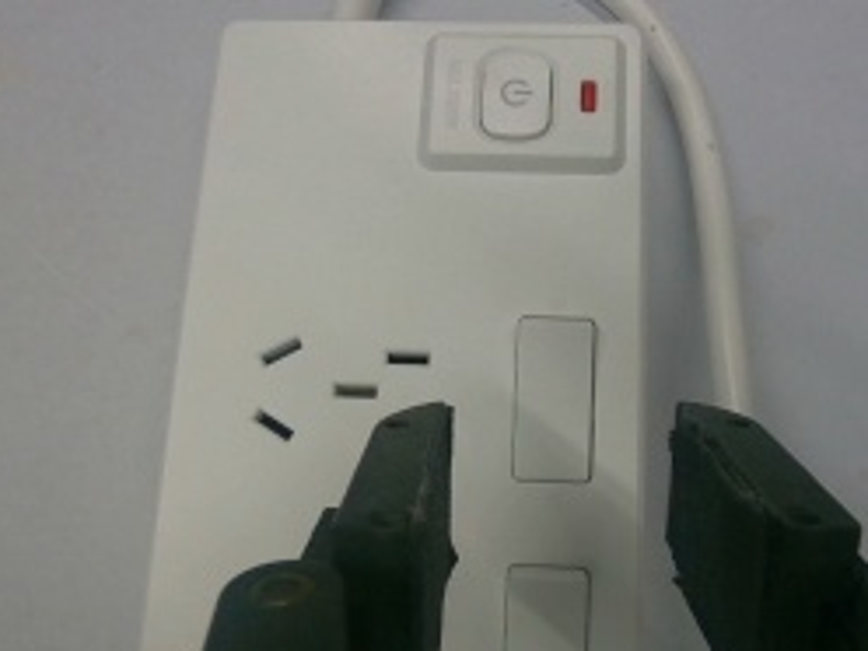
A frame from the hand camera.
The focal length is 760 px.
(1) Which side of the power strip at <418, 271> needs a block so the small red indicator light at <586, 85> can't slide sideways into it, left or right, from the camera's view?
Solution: right
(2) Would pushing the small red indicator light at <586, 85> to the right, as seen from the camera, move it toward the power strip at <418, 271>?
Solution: no
